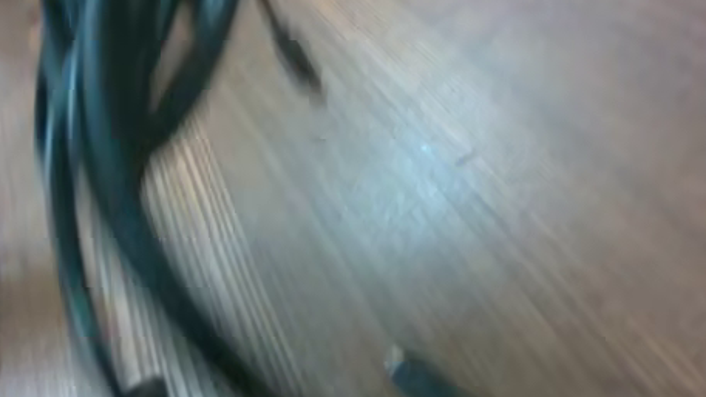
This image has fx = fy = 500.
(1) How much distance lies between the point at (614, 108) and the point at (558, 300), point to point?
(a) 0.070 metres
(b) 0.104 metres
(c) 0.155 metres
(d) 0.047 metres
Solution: b
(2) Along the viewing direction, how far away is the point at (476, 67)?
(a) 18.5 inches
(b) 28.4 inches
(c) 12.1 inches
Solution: c
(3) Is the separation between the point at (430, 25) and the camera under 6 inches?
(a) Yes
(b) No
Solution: b
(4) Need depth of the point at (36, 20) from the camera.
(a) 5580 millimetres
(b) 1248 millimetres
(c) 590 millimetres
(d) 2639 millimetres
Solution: c
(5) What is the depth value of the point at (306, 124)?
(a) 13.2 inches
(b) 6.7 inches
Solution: a
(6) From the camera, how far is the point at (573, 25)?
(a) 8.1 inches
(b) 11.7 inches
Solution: b
